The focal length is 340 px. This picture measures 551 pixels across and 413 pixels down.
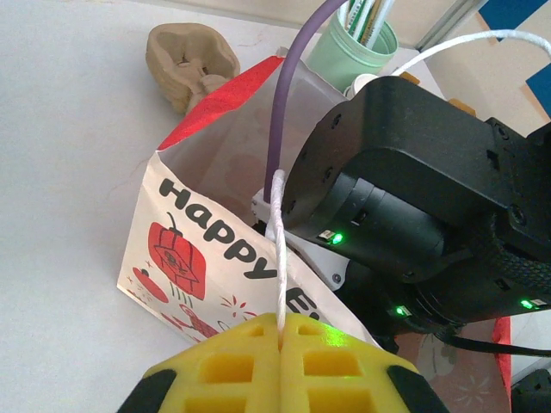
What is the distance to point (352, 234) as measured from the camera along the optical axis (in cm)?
12.1

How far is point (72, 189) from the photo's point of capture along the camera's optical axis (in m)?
0.372

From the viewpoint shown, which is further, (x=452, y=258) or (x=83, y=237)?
(x=83, y=237)

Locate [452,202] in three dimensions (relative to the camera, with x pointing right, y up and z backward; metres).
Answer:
(0.057, 0.001, -0.109)

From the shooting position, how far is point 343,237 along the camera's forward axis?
0.123m

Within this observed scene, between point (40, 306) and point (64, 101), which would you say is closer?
point (40, 306)

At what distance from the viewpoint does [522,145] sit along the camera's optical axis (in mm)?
136

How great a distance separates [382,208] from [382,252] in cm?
2.0

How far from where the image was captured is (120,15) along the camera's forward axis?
0.508 metres

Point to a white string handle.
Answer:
[281, 275]

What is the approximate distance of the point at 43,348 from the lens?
30.3cm

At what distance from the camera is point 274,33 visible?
0.642m

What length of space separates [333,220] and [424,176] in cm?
3.2

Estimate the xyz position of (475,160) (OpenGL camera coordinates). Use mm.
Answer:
(68, 16, -114)

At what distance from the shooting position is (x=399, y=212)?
0.117m

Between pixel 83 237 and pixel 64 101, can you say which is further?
pixel 64 101

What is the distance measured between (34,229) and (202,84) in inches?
9.55

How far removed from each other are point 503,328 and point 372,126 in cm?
18.6
